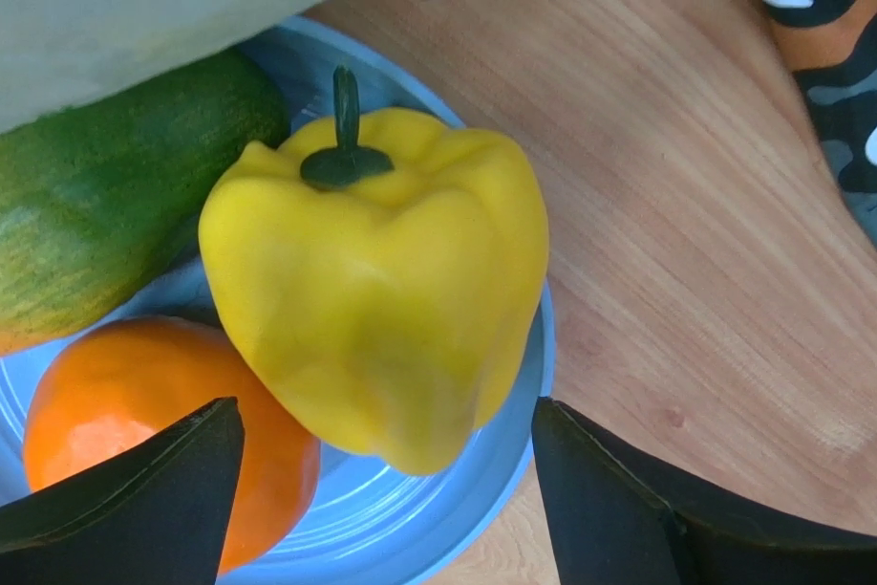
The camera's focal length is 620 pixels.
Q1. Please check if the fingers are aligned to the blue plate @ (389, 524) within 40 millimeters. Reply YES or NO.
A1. NO.

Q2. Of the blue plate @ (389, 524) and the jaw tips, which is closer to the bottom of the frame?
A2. The blue plate @ (389, 524).

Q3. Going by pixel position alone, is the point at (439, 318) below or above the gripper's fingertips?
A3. Above.

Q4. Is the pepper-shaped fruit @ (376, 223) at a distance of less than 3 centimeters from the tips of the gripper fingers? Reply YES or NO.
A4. NO.

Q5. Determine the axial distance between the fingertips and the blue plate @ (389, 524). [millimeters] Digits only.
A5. 10

